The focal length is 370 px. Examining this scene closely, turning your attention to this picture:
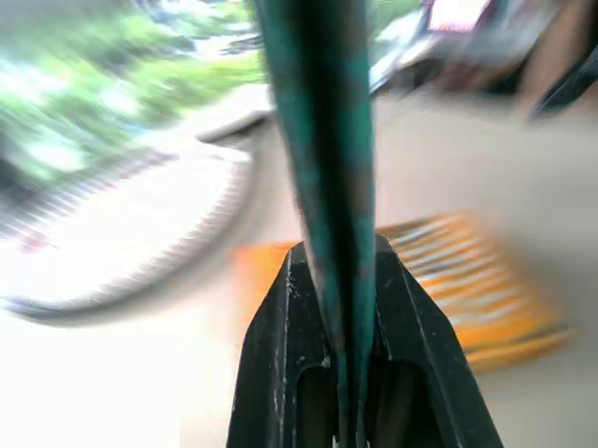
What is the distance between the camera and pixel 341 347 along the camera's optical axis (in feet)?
0.208

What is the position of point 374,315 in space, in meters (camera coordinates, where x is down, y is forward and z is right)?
(0.016, 0.065, 0.013)

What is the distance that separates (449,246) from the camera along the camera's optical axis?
30.7 centimetres

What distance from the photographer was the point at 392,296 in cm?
6.6

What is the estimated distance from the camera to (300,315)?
0.063 meters

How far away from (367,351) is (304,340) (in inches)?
0.48

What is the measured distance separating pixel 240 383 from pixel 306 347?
12mm

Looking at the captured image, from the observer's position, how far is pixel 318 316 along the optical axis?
0.063m

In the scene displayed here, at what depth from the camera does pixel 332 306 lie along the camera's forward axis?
0.065m

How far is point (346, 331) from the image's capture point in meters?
0.065

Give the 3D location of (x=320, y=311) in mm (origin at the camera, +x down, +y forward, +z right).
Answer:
(15, 64, 4)

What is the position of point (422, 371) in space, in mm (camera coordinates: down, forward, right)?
(23, 56, 19)

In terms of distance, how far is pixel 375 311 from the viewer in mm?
65

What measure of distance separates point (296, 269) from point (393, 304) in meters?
0.019

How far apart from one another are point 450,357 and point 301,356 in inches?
0.95

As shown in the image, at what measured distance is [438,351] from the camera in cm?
5.9

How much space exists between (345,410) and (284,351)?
0.057 ft
